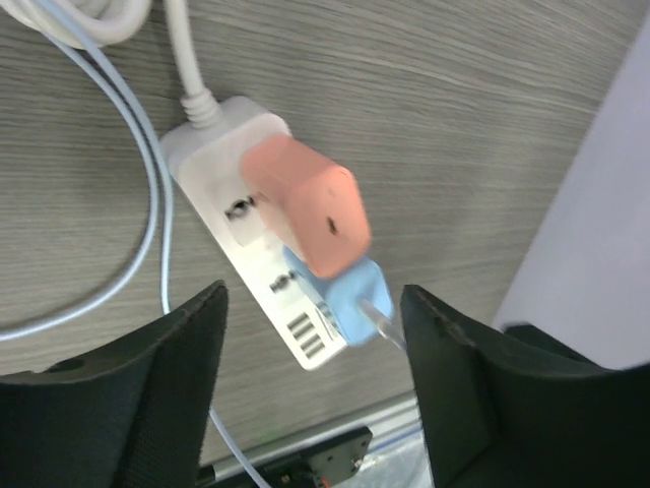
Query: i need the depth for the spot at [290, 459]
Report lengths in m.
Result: 0.340 meters.
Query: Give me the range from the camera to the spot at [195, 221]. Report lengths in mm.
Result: 195 millimeters.
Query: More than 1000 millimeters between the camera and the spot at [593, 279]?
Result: No.
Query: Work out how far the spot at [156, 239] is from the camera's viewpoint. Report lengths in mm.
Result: 190 millimeters.
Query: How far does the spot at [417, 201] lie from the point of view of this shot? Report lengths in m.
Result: 0.272 meters.
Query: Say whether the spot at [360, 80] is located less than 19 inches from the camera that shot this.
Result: Yes.
